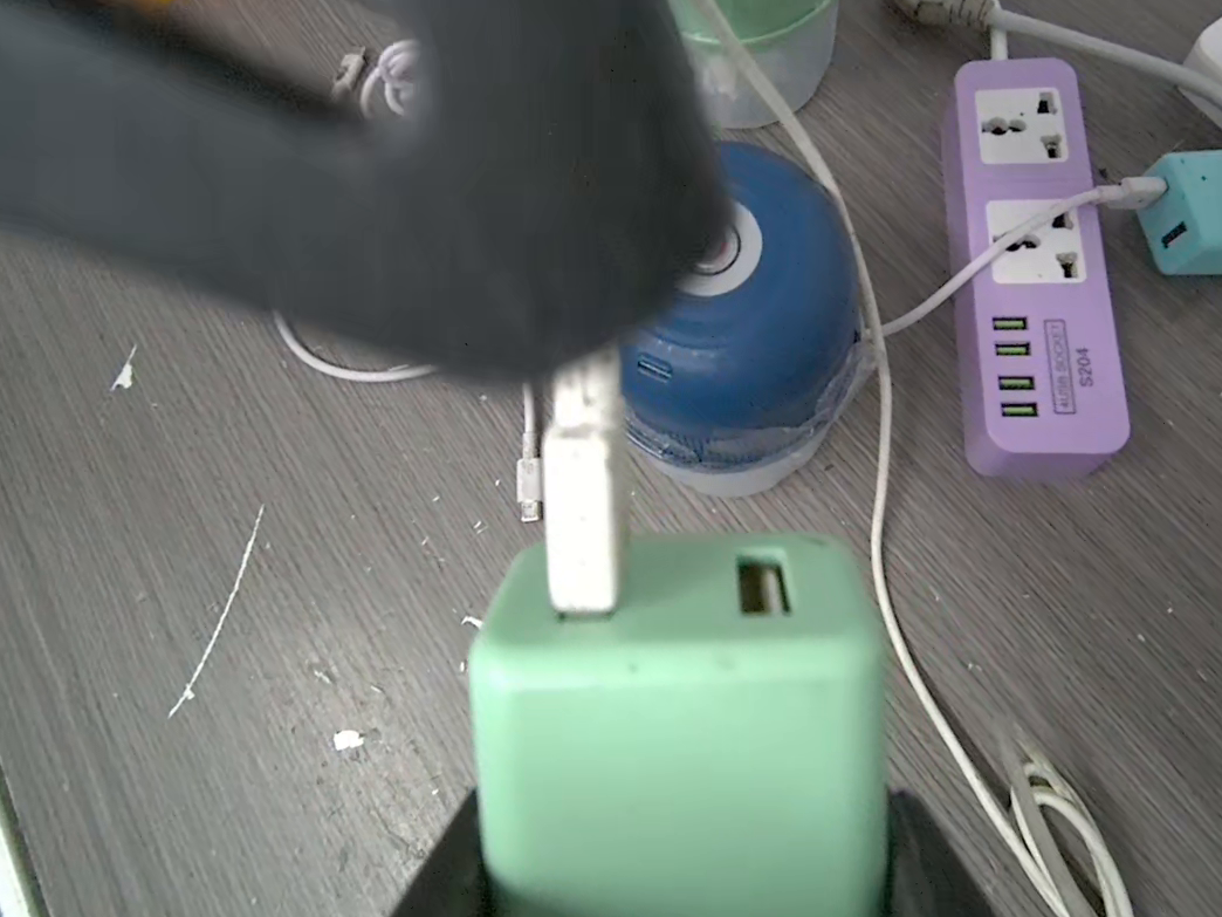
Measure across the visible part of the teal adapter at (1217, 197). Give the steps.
Real size ≈ 4.5 cm
Edge pixels: (1217, 149), (1217, 276)
Apparent size = 276 - 149 = 127 px
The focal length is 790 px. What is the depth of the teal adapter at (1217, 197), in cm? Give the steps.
Depth = focal length · real size / apparent size = 790 · 4.5 / 127 = 28.0 cm
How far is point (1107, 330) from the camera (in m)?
0.28
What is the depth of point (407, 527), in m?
0.32
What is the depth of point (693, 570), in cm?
8.0
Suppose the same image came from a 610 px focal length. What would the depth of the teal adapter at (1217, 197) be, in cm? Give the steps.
Depth = focal length · real size / apparent size = 610 · 4.5 / 127 = 21.6 cm
